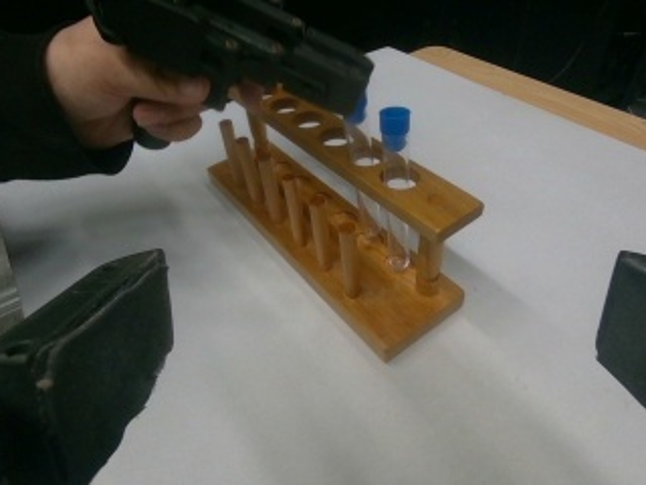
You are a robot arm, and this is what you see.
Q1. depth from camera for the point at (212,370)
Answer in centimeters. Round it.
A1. 26 cm

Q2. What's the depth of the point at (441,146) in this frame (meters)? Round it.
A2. 0.42 m

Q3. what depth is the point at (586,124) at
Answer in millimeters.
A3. 466 mm

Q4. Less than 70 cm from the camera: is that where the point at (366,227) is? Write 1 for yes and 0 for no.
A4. 1

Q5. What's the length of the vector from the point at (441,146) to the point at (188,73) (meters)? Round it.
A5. 0.28 m

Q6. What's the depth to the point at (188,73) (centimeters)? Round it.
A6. 21 cm

